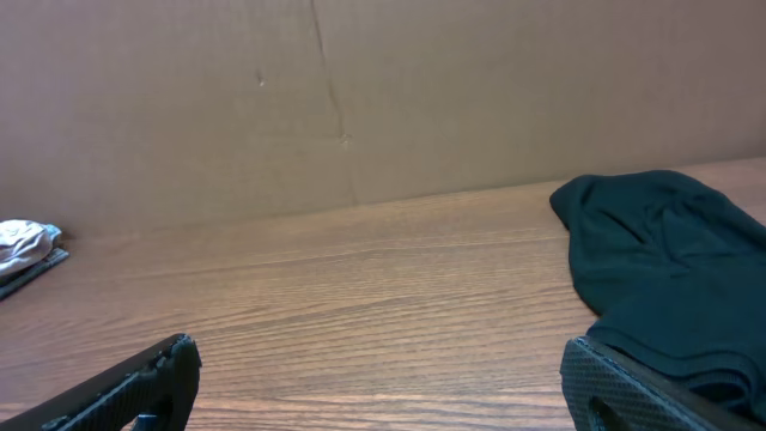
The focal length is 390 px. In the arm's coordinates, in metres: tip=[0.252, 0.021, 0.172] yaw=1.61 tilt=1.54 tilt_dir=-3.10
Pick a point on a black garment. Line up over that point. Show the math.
Black garment: pixel (668, 246)
Where the gripper would land: below the image
Offset right in the image ≈ 0.260 m
Offset up in the image ≈ 0.261 m
Image right, in the arm's axes = (cos(yaw), sin(yaw)) = (cos(1.61), sin(1.61)) = (-0.039, 0.999)
Image up, in the arm's axes = (-sin(yaw), cos(yaw)) = (-0.999, -0.039)
Move = offset right × image right + offset up × image up = 0.260 × (-0.039, 0.999) + 0.261 × (-0.999, -0.039) = (-0.271, 0.250) m
Goal = tip + move = (0.252, 0.021) + (-0.271, 0.250) = (-0.019, 0.271) m
Length of the move = √((-0.271)² + 0.250²) = 0.369 m
Lined up before the move (within 0.02 m)? 0.369 ≥ 0.02, so no
